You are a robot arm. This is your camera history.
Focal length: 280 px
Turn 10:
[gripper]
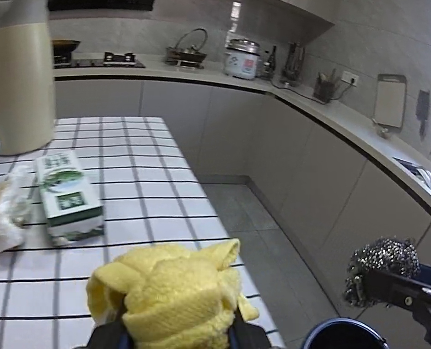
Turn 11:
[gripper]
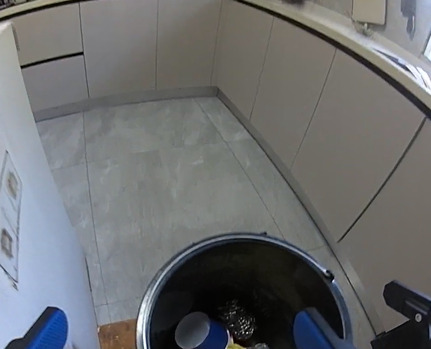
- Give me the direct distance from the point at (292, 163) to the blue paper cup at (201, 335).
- 3.6 feet.
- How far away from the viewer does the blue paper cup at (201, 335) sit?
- 1.3 feet.
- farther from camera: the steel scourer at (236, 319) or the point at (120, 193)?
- The point at (120, 193).
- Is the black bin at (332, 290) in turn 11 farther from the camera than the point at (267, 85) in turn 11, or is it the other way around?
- The point at (267, 85) in turn 11.
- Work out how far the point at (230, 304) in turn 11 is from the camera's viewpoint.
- 1.4 feet.
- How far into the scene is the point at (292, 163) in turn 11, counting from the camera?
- 4.4 feet.
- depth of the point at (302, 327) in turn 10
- 3.8 feet.
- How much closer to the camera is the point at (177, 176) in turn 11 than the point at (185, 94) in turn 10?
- 1.1 feet.
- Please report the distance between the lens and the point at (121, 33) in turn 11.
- 4.7 feet.
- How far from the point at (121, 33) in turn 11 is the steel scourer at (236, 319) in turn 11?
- 5.2 feet.
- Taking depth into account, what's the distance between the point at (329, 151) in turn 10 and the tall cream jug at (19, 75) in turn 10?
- 4.6 feet.
